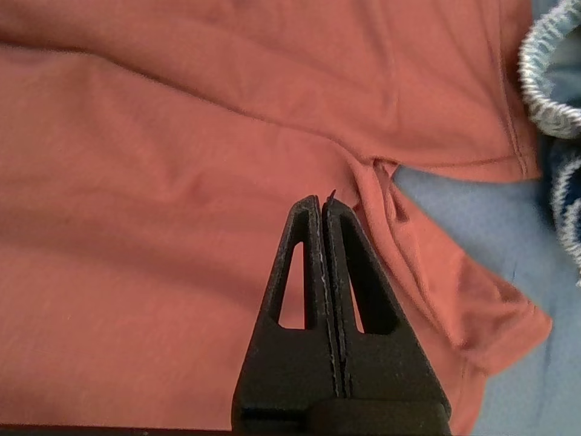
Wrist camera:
### Tell me the distance between point column 55, row 19 and point column 19, row 167.
1. 0.068 m
2. 0.037 m
1

### What's the distance from my viewpoint to point column 415, row 57?
1. 0.606 m
2. 0.279 m
2

### Depth-wise, which is further back, point column 5, row 325 or point column 531, row 180?
1. point column 531, row 180
2. point column 5, row 325
1

### How far off is point column 19, row 167 from whoever took this picture?
1. 0.078 m
2. 0.179 m
3. 0.272 m
4. 0.118 m
2

### whats closer to the camera point column 525, row 227 or point column 55, row 19
1. point column 525, row 227
2. point column 55, row 19
2

### Work out how far point column 296, row 90 is from the camera's viewpoint.
1. 0.232 m
2. 0.399 m
3. 0.686 m
4. 0.135 m
1

### How much is the distance from point column 415, row 57 to point column 525, row 227?
1. 0.175 m
2. 0.018 m
3. 0.038 m
4. 0.081 m
1

